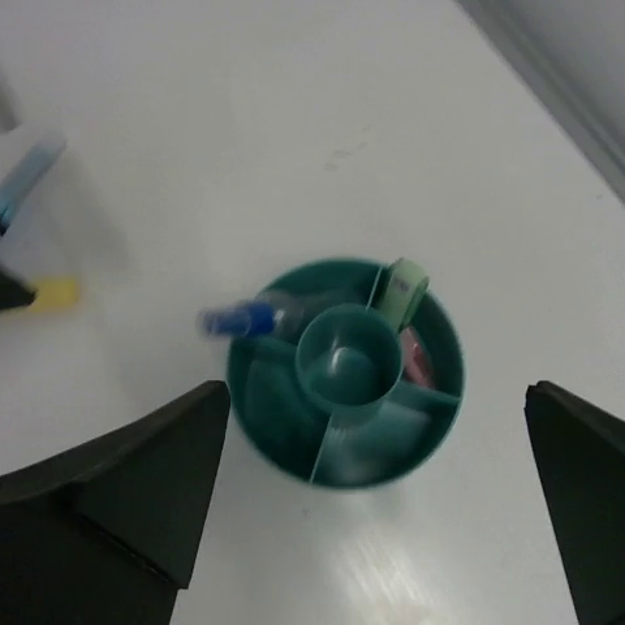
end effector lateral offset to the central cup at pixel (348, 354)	21 millimetres left
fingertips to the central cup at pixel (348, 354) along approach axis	130 millimetres
